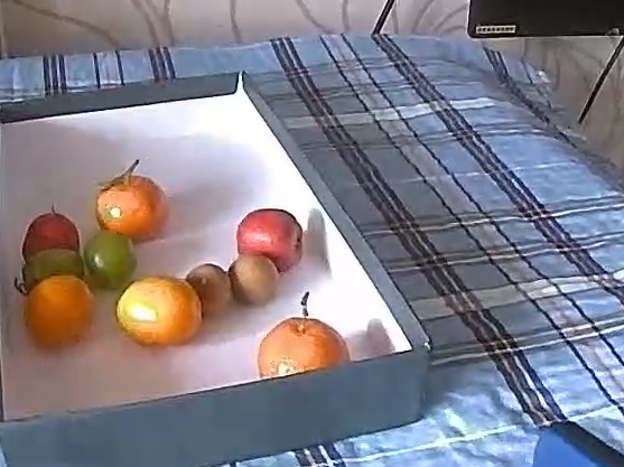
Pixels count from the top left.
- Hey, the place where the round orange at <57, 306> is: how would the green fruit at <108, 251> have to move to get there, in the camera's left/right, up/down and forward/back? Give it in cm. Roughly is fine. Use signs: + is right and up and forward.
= (-2, -2, -4)
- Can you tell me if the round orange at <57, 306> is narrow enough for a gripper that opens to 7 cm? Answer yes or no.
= Yes.
